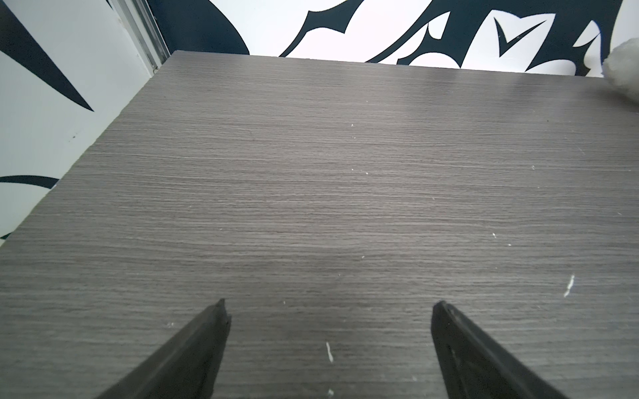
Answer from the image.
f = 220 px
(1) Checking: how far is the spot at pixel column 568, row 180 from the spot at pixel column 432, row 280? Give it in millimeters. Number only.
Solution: 205
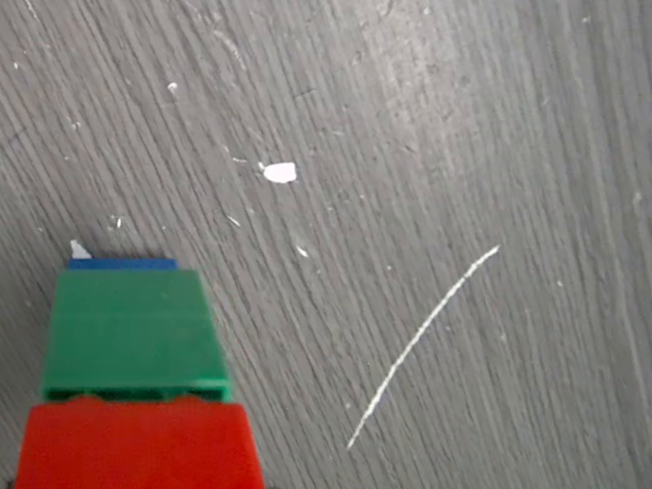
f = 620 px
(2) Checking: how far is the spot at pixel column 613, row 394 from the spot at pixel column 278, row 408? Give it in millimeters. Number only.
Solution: 112
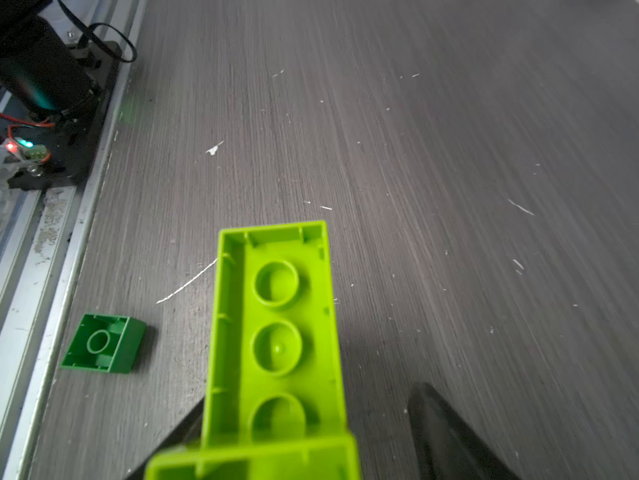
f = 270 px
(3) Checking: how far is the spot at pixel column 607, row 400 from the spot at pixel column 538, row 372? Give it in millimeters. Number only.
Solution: 43
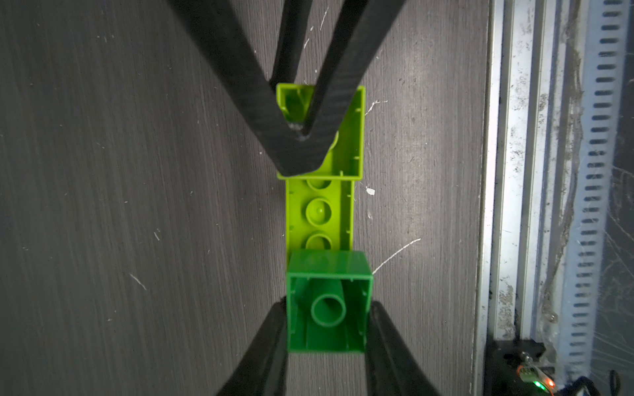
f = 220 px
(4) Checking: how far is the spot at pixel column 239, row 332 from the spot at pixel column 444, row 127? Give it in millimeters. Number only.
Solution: 301
